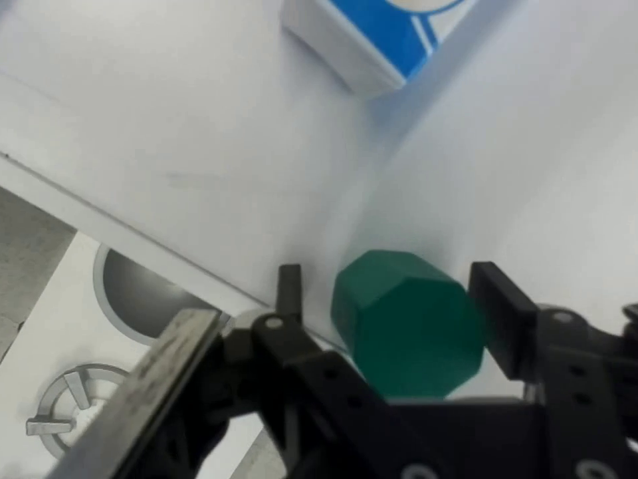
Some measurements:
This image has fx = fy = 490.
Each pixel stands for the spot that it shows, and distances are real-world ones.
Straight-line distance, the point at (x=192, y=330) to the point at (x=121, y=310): 484 mm.
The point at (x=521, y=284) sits 183 mm from the camera.
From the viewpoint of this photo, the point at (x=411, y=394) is 137 mm away.
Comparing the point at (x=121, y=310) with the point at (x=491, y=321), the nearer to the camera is the point at (x=491, y=321).
